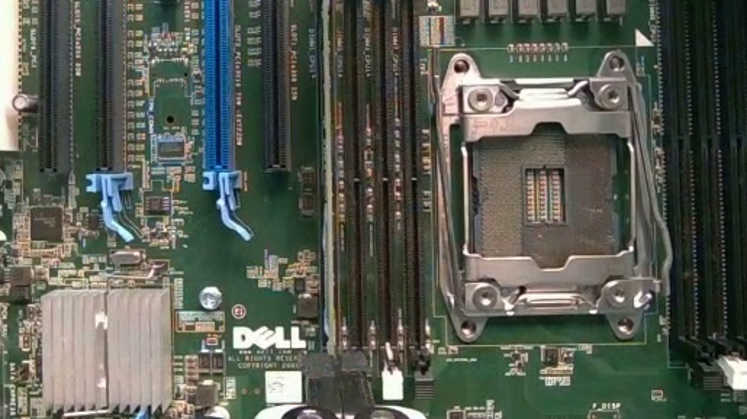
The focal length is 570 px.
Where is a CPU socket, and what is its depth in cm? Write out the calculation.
Pixel: (538, 206)
Opposite edges: (544, 78), (549, 315)
Size in pixels = √((549 - 544)² + (315 - 78)²) = 237 px
Real size ≈ 8.4 cm
Depth = focal length × real size / size in pixels = 570 × 8.4 / 237 = 20.2 cm
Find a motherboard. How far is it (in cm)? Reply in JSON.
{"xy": [287, 93], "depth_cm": 21.0}
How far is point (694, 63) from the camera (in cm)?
20.4
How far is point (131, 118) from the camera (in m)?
0.213
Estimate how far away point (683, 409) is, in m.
0.203
